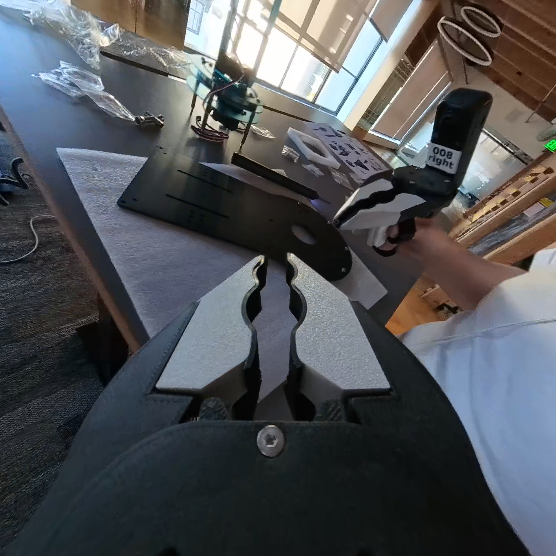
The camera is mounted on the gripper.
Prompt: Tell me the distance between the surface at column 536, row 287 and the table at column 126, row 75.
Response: 612 millimeters.

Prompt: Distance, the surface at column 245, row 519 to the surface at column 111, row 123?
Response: 378 millimeters.

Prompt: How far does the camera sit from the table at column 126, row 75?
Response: 368 millimeters.

